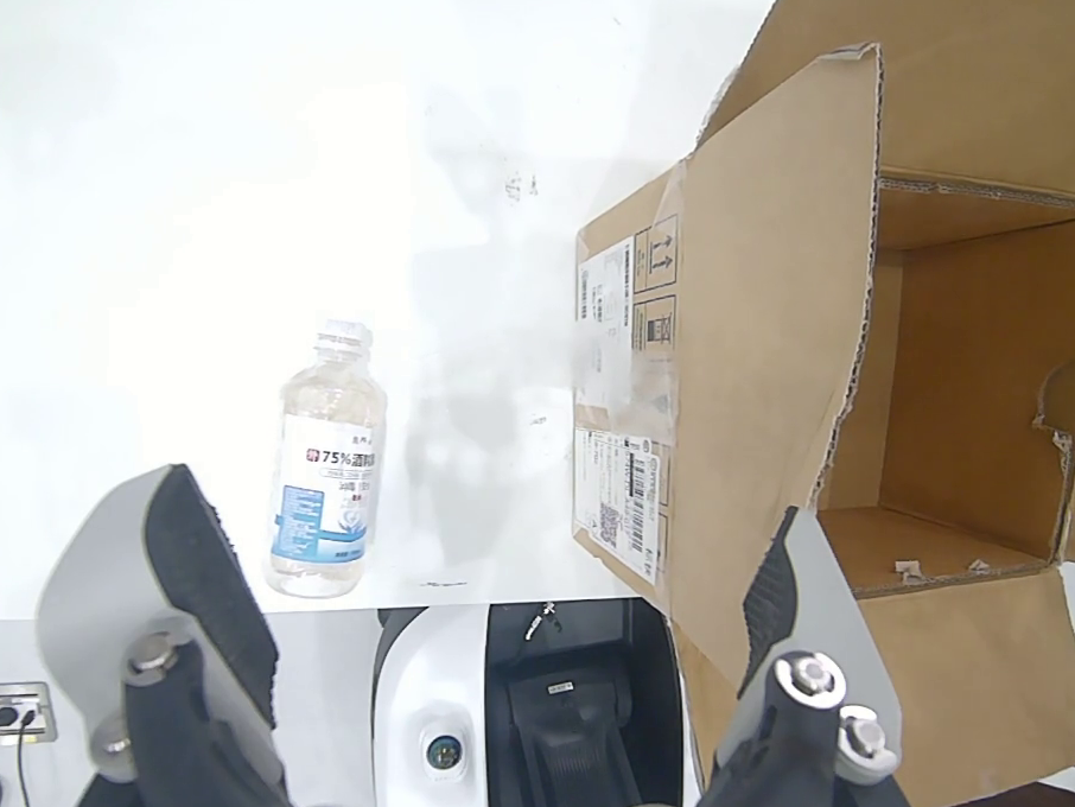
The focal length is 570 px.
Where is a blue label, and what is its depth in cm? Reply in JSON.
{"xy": [325, 459], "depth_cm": 35.2}
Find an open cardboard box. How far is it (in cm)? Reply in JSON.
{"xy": [956, 387], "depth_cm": 43.1}
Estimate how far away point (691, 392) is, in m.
0.264
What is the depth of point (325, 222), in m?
0.379
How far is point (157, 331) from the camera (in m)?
0.370
